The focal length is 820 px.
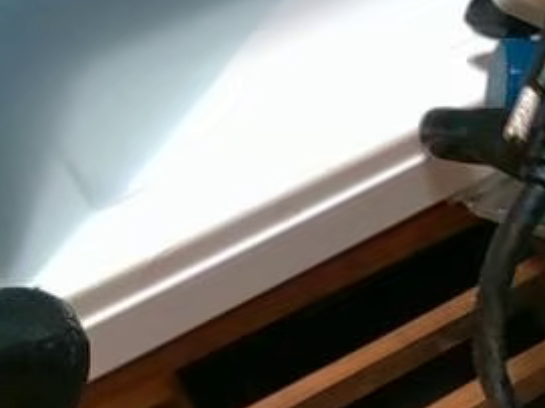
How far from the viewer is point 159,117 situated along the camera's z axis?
290mm

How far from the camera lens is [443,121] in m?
0.23

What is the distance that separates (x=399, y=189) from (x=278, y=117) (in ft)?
0.16

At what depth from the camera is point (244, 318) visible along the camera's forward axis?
26.8cm

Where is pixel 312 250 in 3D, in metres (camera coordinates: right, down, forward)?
(0.013, 0.015, 0.257)

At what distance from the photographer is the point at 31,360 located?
83 millimetres

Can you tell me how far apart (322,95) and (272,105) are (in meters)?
0.02

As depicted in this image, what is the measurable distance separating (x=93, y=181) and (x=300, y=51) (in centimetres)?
9.1

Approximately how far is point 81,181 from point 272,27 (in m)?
0.10

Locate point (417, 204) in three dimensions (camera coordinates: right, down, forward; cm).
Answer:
(4.7, 0.0, 26.9)

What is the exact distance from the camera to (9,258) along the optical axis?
24.8 cm

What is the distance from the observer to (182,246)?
23.9 cm

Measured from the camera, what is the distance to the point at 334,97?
10.92 inches

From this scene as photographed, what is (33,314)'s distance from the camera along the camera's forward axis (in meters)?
0.09

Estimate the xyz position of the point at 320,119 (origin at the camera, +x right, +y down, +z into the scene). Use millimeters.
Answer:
(16, -27, 270)

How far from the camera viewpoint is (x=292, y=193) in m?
0.25

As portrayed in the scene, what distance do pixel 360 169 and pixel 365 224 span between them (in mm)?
20

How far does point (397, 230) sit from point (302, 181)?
0.05 metres
